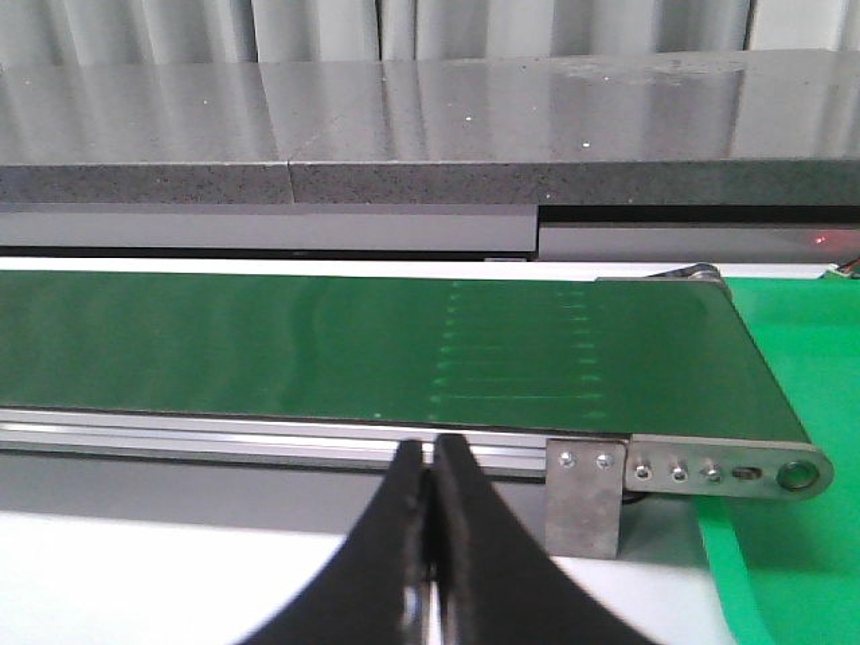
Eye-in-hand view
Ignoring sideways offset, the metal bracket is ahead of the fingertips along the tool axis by 0.15 metres.
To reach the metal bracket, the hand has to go right.
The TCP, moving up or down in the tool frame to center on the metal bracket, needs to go 0.11 metres down.
